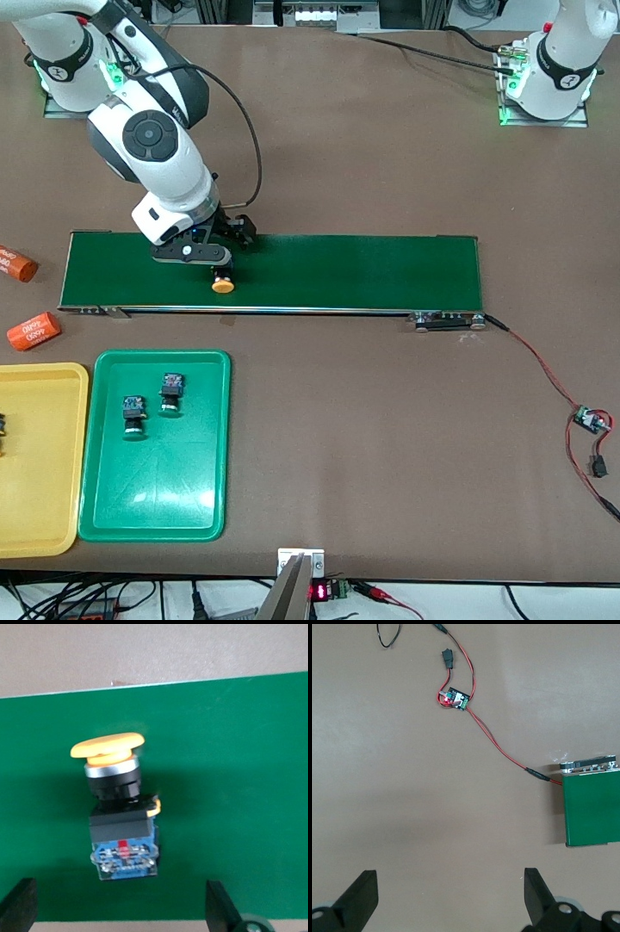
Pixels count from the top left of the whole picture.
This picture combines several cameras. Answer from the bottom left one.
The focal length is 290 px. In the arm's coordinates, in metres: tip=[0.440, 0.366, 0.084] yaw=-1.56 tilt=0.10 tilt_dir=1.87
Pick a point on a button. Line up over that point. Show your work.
Button: pixel (118, 811)
Where the gripper would land: (128, 871)
Offset right in the image ≈ 0.000 m
Offset up in the image ≈ 0.048 m
Image right, in the arm's axes = (cos(yaw), sin(yaw)) = (cos(-1.56), sin(-1.56)) = (0.011, -1.000)
Image up, in the arm's axes = (-sin(yaw), cos(yaw)) = (1.000, 0.011)
Move = offset right * image right + offset up * image up = 0.000 * (0.011, -1.000) + 0.048 * (1.000, 0.011) = (0.048, 0.001) m
Target = tip + move = (0.440, 0.366) + (0.048, 0.001) = (0.488, 0.367) m
Length of the move = sqrt(0.048^2 + 0.001^2) = 0.048 m
Already lined up (within 0.02 m)? 0.048 >= 0.02, so no
